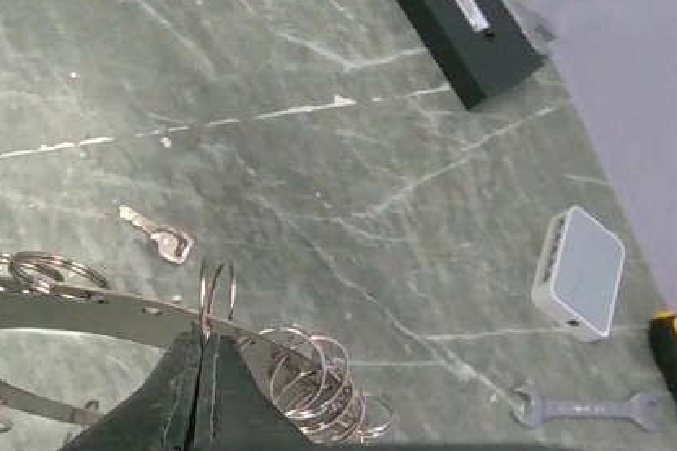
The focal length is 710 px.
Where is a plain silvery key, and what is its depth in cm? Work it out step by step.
Pixel: (173, 241)
Edges: (131, 224), (189, 253)
Span in the image = sqrt((189 - 131)^2 + (253 - 224)^2) = 65 px
Actual span: about 4.3 cm
Distance from the camera = focal length * actual span / span in the image = 710 * 4.3 / 65 = 47.0 cm
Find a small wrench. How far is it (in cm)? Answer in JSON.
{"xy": [632, 411], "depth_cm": 60.2}
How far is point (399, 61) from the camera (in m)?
0.615
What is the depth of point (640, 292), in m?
0.659
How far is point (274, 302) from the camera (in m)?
0.488
